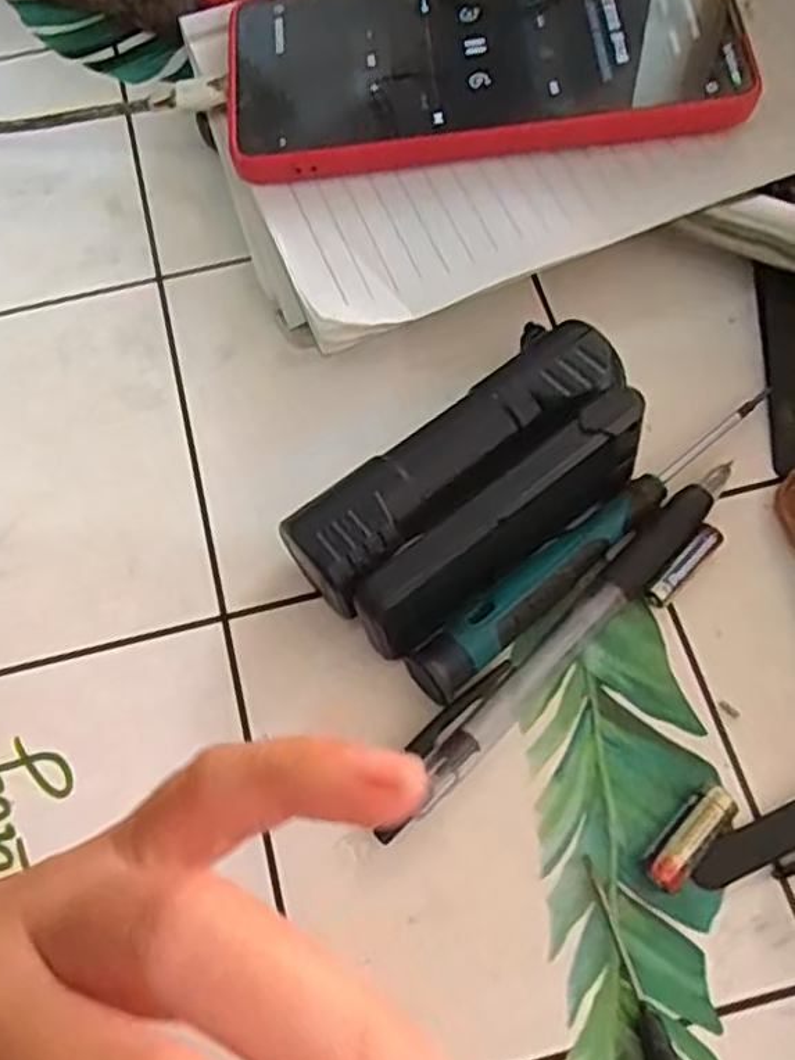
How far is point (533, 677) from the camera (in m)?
0.226
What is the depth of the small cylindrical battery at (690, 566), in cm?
23.5
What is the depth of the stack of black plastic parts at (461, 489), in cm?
23.3
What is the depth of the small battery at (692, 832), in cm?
20.9
